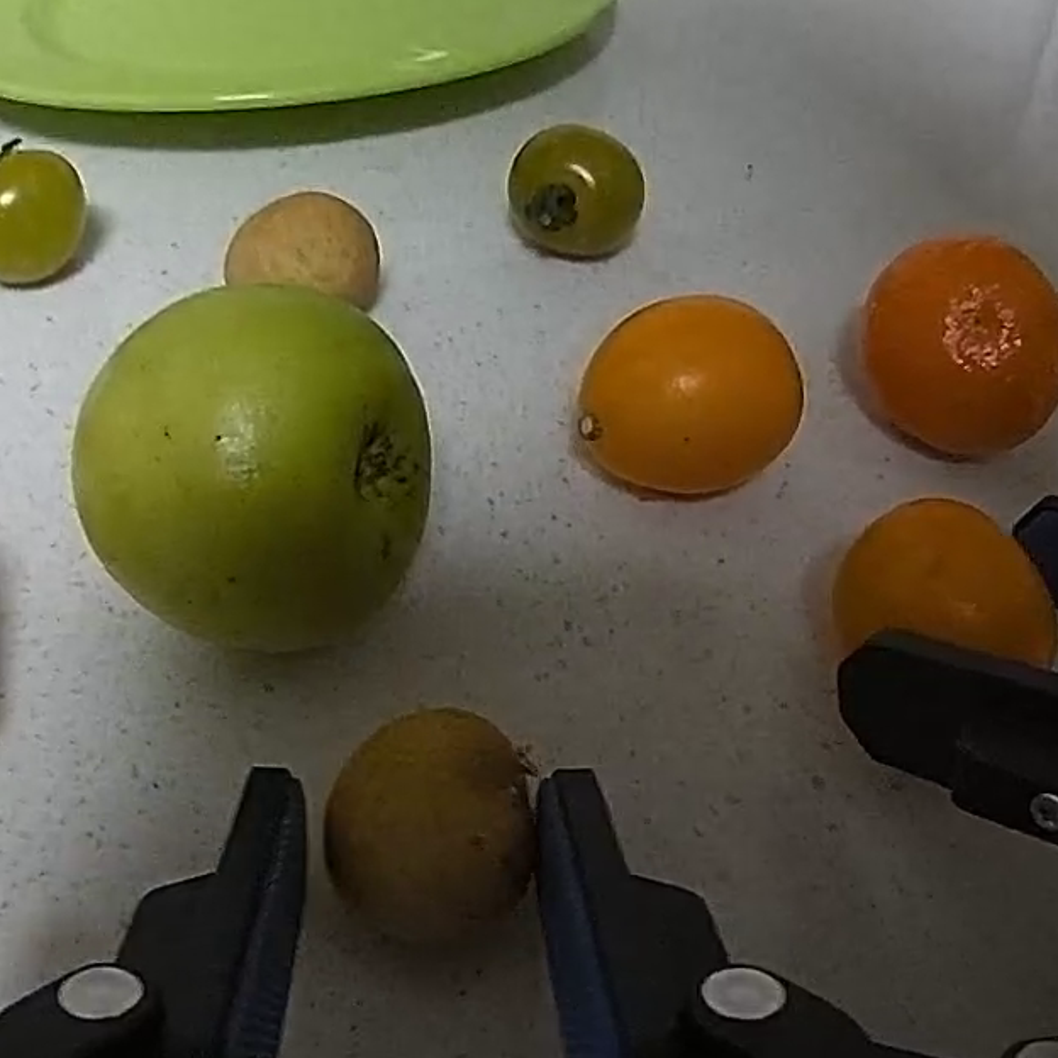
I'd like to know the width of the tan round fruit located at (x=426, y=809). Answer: Approx. 23 mm.
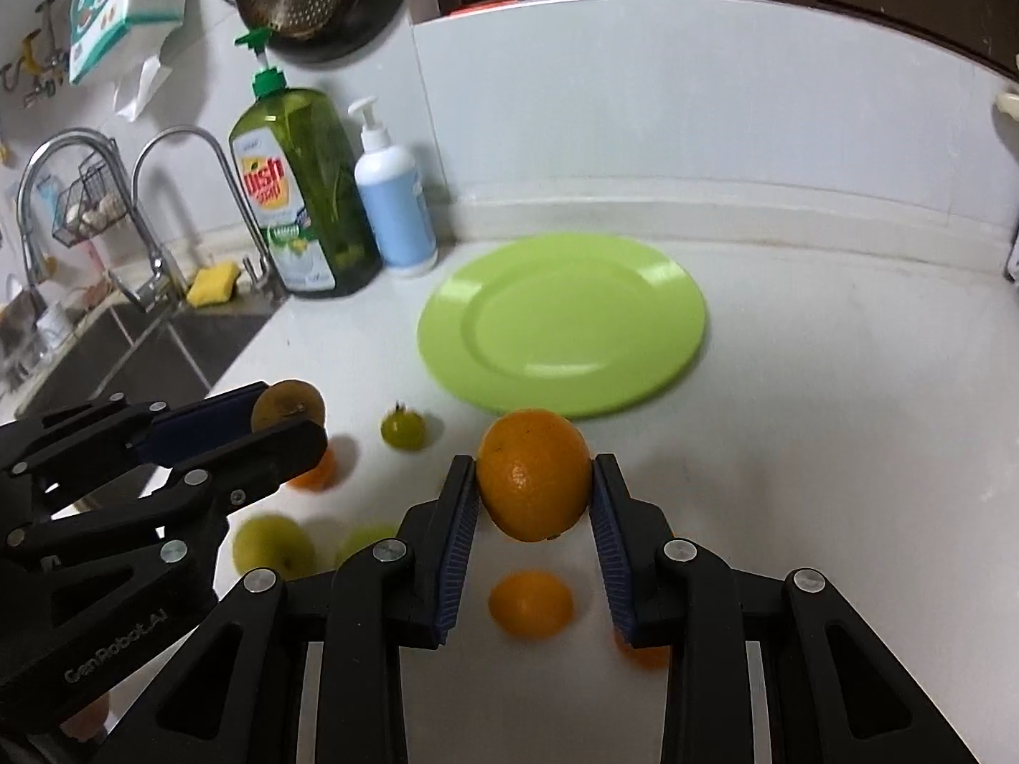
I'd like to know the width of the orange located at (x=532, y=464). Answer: Approx. 29 mm.
